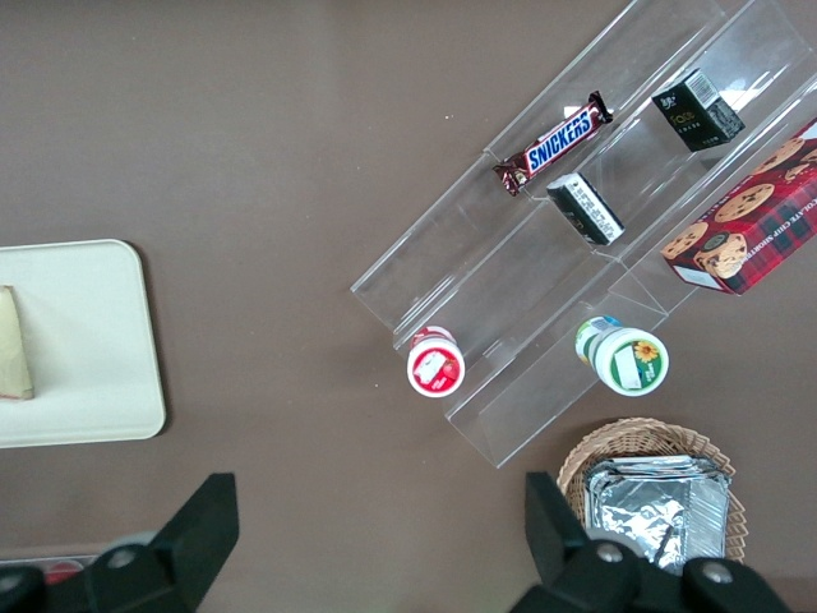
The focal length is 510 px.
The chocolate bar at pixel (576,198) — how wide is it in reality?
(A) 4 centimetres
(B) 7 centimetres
(A)
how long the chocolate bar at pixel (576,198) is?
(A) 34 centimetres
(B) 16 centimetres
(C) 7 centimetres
(C)
